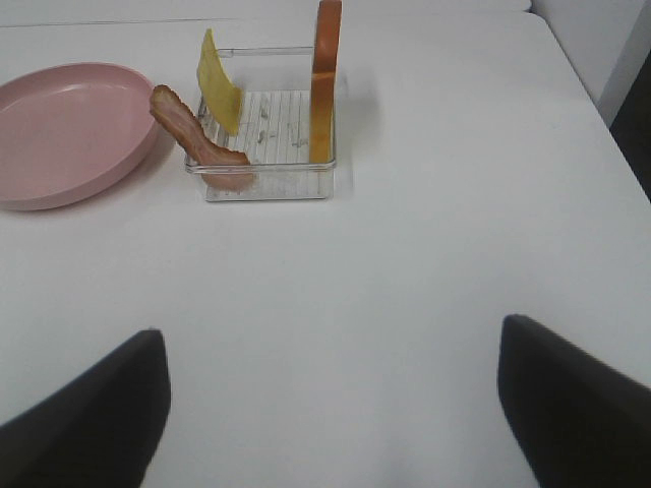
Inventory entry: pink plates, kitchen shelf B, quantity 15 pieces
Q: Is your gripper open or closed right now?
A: It's open.
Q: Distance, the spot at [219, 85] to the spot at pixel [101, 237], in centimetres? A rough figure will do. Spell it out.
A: Nineteen centimetres.
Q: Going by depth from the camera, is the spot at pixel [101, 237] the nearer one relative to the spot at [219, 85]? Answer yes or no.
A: Yes.
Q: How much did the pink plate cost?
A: I can't tell the price of the pink plate from a photo.
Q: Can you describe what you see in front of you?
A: I see a white tabletop with a pink plate at the left and a light-coloured basket beside it towards the back. A yellow piece, a reddish-brown sausage-like item and a long brown item rest in or across the basket. The two dark fingers of my gripper show at the bottom corners, and the rest of the table is empty.
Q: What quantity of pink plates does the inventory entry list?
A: The entry lists 15 pieces.
